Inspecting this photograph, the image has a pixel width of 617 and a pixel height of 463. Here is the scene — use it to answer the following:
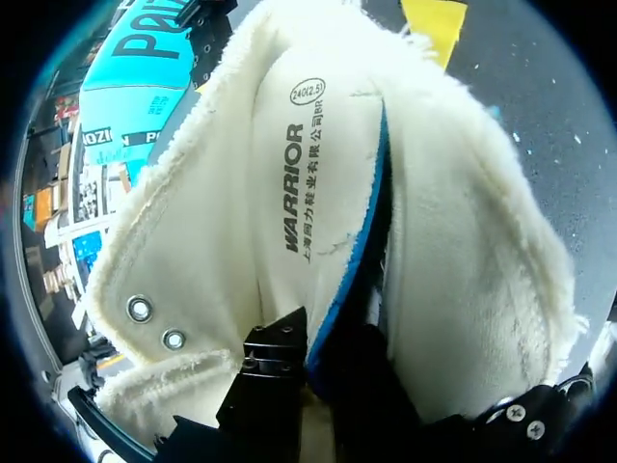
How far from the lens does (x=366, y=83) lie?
0.052 m

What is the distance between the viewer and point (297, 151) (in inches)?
2.96

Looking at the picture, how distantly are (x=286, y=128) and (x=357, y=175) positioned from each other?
0.038 meters

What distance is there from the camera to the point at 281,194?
8.3 cm

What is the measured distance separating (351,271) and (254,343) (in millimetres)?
48

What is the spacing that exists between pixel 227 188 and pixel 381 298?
79mm

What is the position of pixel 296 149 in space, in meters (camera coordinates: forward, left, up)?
(0.075, 0.007, 0.034)

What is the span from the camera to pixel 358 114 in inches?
2.25

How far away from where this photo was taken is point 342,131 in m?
0.062

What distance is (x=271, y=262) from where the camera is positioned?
9.6 cm

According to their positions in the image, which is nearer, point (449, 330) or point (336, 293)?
point (449, 330)

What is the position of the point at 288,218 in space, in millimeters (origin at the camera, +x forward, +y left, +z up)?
(85, 11, 8)

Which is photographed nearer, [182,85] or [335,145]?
[335,145]

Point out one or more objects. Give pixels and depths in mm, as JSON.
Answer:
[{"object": "printed insole", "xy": [308, 184], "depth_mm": 75}]

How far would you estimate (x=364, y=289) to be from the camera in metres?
0.082

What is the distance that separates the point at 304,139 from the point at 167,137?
251 mm

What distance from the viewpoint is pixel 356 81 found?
0.177ft

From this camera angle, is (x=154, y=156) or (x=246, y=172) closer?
(x=246, y=172)
